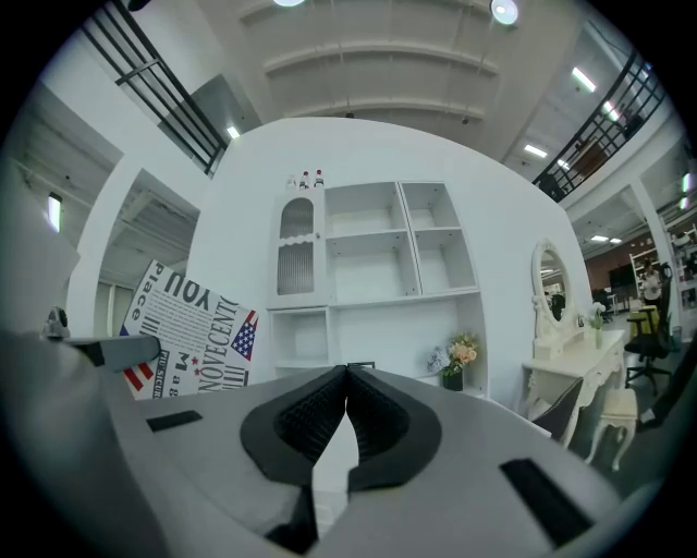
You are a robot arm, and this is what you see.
1. For this image, determine the depth of pixel (255, 387).
0.070 m
2. What is the depth value of pixel (251, 141)?
1.532 m
3. distance camera pixel (277, 402)
0.057 m
